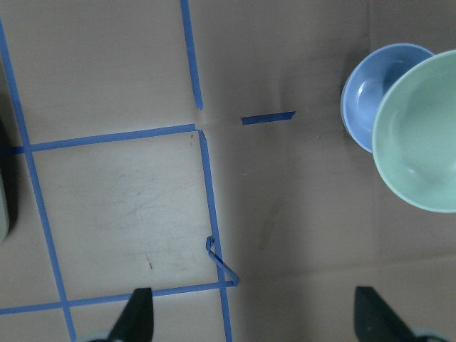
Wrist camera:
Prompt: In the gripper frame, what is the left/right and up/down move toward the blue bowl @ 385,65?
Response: Right 7.4 inches, then up 6.5 inches

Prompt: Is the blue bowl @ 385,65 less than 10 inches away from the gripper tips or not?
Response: No

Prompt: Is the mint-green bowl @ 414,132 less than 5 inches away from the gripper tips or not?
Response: No

